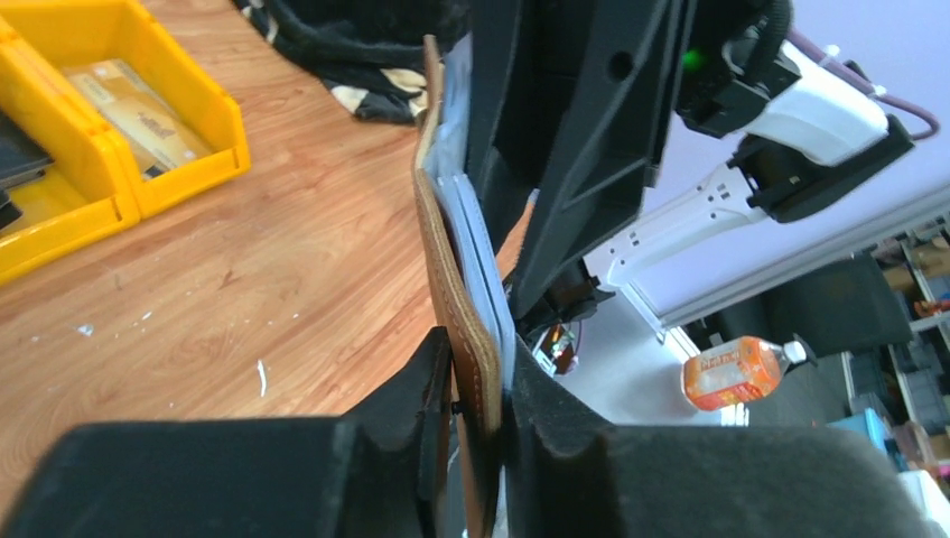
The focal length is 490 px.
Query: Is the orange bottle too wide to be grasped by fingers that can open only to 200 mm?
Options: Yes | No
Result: No
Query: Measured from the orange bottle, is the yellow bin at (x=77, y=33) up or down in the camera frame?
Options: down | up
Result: up
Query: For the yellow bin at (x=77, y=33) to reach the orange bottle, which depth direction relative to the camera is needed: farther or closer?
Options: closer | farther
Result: farther
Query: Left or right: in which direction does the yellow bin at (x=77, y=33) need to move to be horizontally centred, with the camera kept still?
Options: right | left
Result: right
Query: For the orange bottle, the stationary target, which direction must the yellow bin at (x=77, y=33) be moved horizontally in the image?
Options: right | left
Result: right
